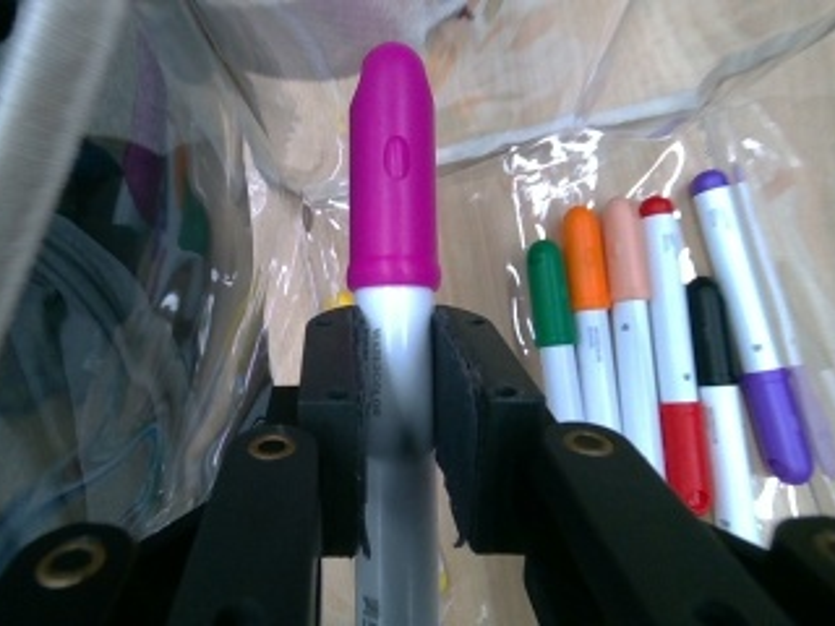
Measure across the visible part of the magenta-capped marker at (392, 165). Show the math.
Real size: about 1.8 cm
Edge pixels: (350, 165), (434, 165)
Size in the image = 434 - 350 = 84 px
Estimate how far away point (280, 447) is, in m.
0.07
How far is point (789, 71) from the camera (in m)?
0.26
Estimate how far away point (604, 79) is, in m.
0.27
